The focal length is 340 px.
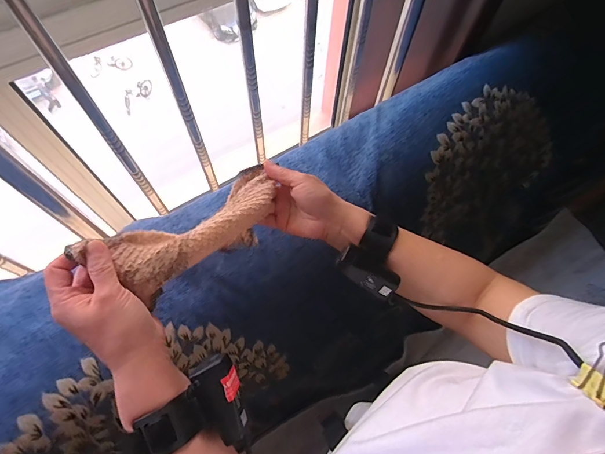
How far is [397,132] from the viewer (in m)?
0.62

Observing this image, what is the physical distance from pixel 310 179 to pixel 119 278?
8.79 inches

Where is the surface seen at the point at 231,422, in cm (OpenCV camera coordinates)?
(-6.0, 16.5, 28.9)

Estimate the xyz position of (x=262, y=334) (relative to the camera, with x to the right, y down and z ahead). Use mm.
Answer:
(-62, 169, 535)

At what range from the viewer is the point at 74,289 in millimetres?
296

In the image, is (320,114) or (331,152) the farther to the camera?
(320,114)

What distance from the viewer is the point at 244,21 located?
49.5 centimetres

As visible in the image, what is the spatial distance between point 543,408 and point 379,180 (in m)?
0.43

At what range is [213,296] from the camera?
1.605ft

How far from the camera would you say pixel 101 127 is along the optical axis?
0.49 metres

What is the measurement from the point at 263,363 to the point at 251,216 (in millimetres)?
283

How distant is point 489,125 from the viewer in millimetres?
661

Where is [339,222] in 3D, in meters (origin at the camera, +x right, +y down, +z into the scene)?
(0.043, -0.005, 0.396)

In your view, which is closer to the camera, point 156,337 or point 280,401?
point 156,337

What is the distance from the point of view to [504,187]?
29.26 inches

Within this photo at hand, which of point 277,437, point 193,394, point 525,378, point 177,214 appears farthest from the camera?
point 277,437

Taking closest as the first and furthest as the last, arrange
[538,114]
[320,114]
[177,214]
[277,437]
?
[177,214] < [538,114] < [277,437] < [320,114]

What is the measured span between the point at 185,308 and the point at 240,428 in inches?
8.75

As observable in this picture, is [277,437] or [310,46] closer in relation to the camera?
[310,46]

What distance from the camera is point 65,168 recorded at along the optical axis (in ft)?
2.53

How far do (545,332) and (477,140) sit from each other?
0.48m

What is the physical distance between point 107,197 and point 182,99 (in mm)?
512

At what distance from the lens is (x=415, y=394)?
0.31 metres
